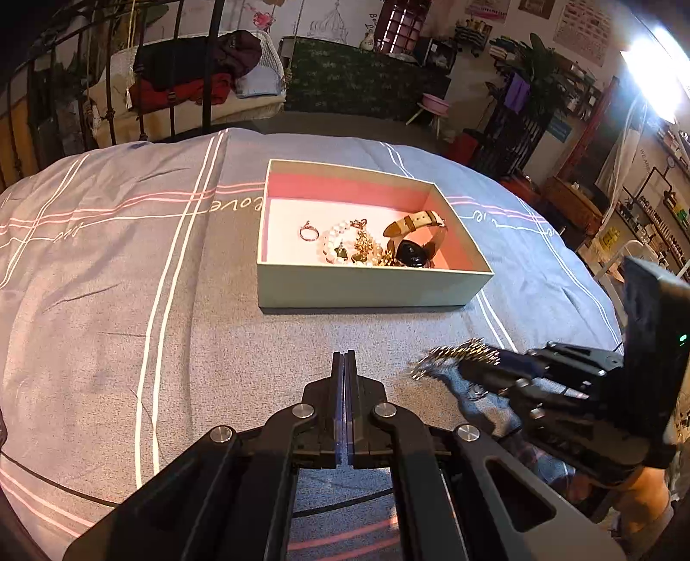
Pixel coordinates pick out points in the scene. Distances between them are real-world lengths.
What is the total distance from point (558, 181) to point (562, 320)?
1.936 m

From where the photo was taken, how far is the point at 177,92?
2.766 ft

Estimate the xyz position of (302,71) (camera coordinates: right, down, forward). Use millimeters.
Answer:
(-360, -1894, 1682)

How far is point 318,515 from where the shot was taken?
0.109 metres

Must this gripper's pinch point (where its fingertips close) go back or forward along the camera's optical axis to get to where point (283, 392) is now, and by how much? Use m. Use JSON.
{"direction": "forward", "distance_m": 0.028}

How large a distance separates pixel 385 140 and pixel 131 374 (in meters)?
2.267

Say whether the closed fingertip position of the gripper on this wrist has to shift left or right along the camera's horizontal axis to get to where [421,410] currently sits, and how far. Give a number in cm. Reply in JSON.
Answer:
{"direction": "right", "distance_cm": 5.6}

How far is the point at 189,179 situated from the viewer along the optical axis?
293mm

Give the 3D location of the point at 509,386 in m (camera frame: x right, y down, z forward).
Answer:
(0.100, 0.058, 0.132)

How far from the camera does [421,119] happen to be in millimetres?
2460

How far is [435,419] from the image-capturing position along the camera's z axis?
167 millimetres

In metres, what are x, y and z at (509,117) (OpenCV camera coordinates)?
(1.211, -1.277, 1.348)

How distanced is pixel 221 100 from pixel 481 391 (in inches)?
59.07

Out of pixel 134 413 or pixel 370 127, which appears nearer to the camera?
pixel 134 413

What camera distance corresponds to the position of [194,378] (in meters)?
0.150

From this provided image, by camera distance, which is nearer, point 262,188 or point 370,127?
point 262,188

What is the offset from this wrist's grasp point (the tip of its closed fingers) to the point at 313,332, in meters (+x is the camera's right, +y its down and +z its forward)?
(-0.023, -0.004, 0.060)

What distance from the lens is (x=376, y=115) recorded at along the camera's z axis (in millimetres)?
2332

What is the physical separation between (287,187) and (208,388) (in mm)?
219

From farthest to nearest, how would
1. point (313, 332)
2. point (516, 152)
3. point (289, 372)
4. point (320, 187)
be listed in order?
1. point (516, 152)
2. point (320, 187)
3. point (313, 332)
4. point (289, 372)

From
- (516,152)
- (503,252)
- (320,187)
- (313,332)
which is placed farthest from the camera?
(516,152)

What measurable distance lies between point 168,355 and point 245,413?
73mm

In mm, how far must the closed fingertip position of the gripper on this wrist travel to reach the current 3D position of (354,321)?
78

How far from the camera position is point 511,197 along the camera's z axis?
48.0cm

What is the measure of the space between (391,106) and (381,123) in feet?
0.962

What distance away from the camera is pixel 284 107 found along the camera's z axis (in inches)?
75.45

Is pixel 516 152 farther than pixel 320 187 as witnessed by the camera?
Yes
